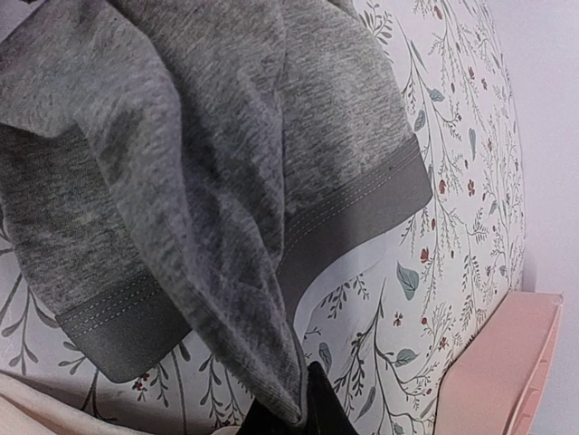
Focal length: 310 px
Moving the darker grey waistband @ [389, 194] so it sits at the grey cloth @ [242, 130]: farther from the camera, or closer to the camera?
closer

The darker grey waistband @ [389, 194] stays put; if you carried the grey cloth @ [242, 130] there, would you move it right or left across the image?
right

